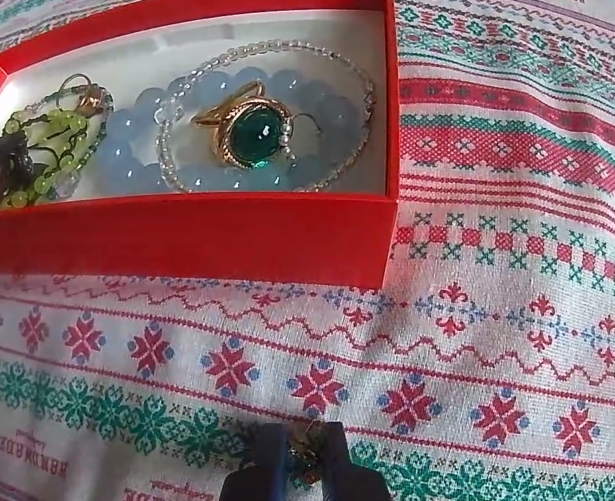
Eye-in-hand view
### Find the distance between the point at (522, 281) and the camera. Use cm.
12.1 cm.

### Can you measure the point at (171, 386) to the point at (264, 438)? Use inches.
1.4 in.

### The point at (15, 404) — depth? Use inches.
4.9 in.

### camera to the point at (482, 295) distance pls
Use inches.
4.8 in.

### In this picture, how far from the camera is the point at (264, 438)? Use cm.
10.4 cm.

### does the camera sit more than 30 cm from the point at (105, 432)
No.

